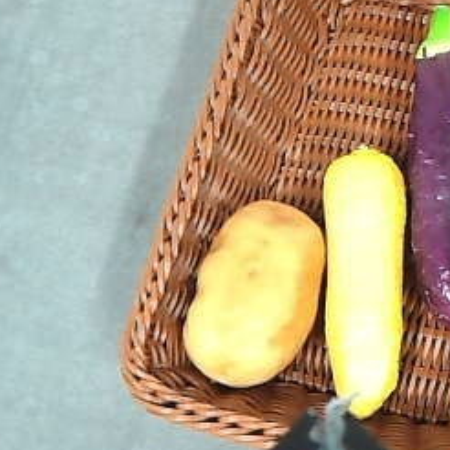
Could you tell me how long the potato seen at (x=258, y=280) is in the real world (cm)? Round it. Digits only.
9
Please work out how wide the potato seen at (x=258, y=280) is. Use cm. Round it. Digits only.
6
